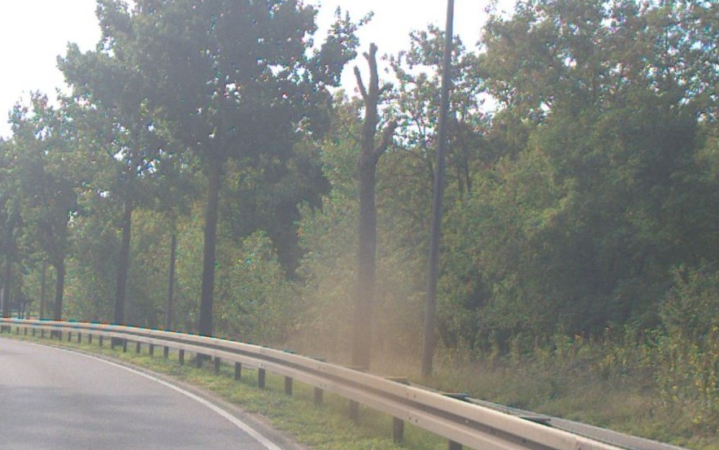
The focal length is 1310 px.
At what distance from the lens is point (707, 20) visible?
116ft

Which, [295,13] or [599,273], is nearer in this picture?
[295,13]

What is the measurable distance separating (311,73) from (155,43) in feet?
13.2

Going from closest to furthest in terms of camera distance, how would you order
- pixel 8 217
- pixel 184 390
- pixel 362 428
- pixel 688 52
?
1. pixel 362 428
2. pixel 184 390
3. pixel 688 52
4. pixel 8 217

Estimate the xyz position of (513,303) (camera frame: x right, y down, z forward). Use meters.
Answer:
(4.23, 2.10, 36.93)

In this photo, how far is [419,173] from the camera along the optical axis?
4858 centimetres

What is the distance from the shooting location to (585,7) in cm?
4046

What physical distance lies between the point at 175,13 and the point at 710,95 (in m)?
14.8

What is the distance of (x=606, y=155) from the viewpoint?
120 feet

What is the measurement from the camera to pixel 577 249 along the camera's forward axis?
115ft

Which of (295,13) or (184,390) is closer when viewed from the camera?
(184,390)

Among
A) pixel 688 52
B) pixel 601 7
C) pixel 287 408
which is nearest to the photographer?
pixel 287 408

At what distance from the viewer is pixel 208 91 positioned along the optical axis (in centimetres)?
2862

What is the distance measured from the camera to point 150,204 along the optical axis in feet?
134

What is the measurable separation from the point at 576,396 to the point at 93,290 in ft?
169

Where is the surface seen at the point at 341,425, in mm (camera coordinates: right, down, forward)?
(-204, 2112, 14453)

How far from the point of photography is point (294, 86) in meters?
28.0

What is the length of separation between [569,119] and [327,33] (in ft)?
34.5

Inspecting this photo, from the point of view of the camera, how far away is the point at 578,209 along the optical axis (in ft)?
117

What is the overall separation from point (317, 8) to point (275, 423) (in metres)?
16.1

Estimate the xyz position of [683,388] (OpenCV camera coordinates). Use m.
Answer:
(4.36, 2.12, 18.26)

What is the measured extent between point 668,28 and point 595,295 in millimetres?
7039

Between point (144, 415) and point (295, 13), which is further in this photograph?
point (295, 13)
